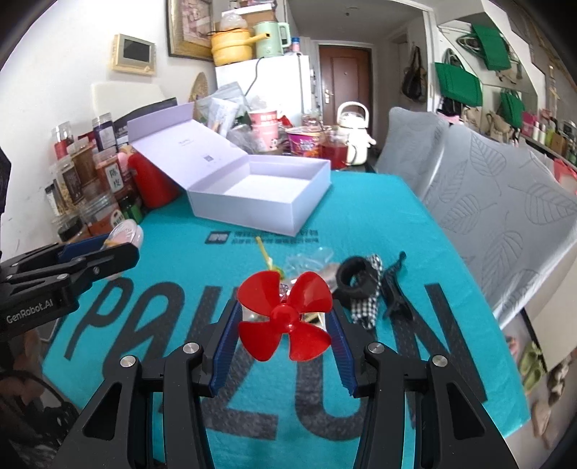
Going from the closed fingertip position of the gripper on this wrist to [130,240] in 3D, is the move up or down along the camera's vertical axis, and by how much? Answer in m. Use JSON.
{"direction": "up", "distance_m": 0.041}

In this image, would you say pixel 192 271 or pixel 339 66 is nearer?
pixel 192 271

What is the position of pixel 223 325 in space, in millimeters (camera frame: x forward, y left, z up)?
(92, 27, -35)

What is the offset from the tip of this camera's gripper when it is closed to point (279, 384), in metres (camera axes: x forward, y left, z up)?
(0.044, 0.005, -0.089)

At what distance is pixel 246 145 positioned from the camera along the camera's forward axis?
22.42 inches

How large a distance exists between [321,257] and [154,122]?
1.681 feet

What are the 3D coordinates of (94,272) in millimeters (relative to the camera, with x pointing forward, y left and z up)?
(100, 117, -16)

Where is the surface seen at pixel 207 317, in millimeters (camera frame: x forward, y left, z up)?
(237, 87, -82)

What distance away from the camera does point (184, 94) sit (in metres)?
0.78

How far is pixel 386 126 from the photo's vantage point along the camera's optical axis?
282.1 cm

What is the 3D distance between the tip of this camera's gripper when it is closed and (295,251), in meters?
0.19

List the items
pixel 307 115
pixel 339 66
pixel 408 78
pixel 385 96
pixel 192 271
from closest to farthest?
pixel 192 271, pixel 307 115, pixel 408 78, pixel 385 96, pixel 339 66

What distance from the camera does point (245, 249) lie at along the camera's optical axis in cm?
33.1

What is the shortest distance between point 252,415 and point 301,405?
43 millimetres

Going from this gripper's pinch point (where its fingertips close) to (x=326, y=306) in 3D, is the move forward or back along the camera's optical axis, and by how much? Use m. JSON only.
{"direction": "back", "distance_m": 0.023}

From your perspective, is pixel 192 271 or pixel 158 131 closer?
pixel 192 271

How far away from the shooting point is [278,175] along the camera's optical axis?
0.54 m

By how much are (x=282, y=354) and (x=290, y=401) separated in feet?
0.16

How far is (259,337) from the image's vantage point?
0.10 m

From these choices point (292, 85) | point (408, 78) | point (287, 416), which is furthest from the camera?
point (408, 78)

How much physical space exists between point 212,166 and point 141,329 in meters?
0.37

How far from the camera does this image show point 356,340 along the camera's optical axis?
83 millimetres

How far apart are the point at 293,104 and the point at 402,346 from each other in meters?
1.18

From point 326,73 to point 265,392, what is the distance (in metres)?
4.19

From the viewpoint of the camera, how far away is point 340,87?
9.923 feet

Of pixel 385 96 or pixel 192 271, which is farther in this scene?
pixel 385 96

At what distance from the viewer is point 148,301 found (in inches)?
10.10
